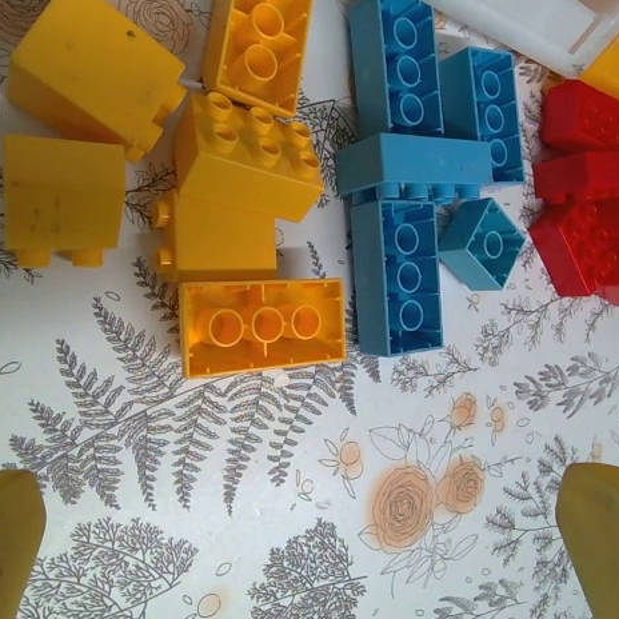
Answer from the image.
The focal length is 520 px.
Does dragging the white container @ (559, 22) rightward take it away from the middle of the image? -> yes
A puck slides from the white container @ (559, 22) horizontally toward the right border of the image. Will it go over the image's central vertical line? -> no
